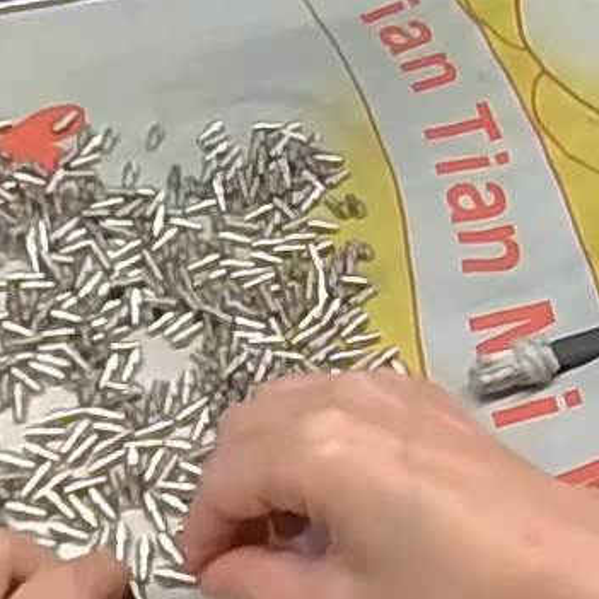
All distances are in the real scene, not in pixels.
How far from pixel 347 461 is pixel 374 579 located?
3.0cm

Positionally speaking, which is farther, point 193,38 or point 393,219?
point 193,38

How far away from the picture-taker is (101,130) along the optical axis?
429mm

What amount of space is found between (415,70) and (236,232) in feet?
0.410

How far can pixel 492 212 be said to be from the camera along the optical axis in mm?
401

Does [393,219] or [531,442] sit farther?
[393,219]

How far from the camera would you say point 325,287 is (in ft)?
1.238

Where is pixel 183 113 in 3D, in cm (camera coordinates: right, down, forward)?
(-5.1, -8.3, 43.4)

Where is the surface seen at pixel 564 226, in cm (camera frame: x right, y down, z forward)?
(11.0, -3.0, 39.5)

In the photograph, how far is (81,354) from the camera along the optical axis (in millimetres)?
362

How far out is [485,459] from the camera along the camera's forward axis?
0.842 ft

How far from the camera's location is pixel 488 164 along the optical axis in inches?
16.37

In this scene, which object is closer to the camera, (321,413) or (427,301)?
(321,413)

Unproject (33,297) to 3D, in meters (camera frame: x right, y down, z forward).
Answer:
(-0.097, -0.002, 0.379)

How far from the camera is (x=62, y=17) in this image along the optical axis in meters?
0.456

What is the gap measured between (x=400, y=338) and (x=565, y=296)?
0.226ft

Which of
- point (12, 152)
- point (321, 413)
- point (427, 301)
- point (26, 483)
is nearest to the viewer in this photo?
point (321, 413)

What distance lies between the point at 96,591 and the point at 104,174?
188 mm

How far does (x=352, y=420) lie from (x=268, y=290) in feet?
0.426

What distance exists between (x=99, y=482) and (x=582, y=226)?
210 millimetres

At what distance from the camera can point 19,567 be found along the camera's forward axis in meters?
0.284

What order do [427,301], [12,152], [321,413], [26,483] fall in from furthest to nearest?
1. [12,152]
2. [427,301]
3. [26,483]
4. [321,413]

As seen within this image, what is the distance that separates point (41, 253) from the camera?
39.1 cm
